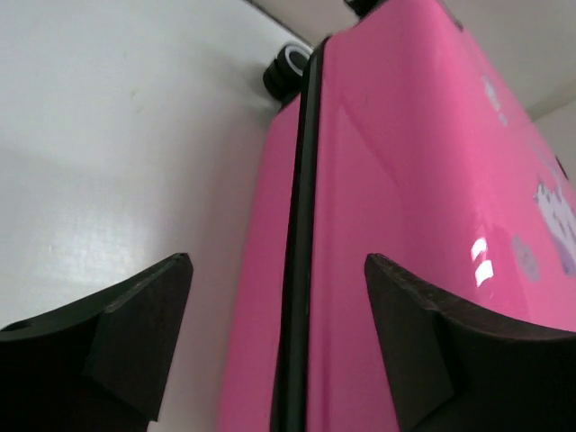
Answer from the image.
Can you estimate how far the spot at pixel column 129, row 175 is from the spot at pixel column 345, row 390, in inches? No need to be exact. 9in
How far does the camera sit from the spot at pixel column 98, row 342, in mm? 79mm
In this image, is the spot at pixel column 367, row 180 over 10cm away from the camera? Yes
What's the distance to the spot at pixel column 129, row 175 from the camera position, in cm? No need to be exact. 29cm
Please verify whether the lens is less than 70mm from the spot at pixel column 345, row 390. No
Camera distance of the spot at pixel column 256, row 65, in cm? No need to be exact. 45cm
